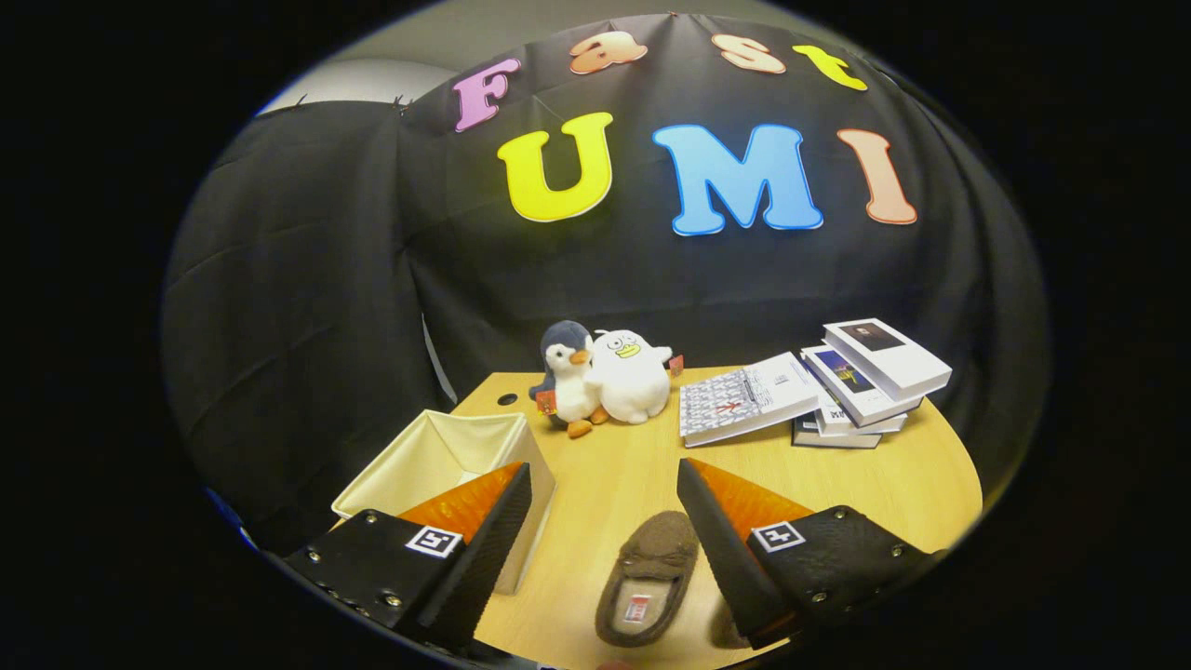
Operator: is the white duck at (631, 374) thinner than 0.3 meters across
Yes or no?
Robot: Yes.
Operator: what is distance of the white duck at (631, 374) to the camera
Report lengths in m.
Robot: Approximately 0.555 meters.
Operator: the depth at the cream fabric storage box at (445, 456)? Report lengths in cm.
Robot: Approximately 41.6 centimeters.
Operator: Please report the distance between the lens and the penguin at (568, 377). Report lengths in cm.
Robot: Approximately 56.3 centimeters.
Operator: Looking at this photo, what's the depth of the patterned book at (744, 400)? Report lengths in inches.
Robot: Approximately 19.2 inches.
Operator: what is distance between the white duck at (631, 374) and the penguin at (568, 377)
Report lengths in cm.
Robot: Approximately 11.7 centimeters.
